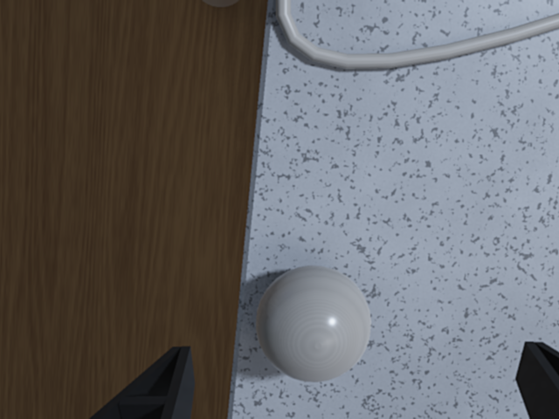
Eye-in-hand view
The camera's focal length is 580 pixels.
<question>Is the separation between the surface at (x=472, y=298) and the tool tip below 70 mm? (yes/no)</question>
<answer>No</answer>
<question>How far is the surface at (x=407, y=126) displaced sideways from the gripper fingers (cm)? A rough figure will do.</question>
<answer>3 cm to the right</answer>
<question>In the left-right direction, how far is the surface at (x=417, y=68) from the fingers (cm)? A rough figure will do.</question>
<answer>4 cm to the right</answer>
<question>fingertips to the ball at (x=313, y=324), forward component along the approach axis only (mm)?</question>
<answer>67 mm</answer>
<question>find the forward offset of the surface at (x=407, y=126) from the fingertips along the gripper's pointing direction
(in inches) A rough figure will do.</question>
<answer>5 in</answer>
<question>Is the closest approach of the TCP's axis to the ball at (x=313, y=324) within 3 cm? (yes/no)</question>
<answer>No</answer>
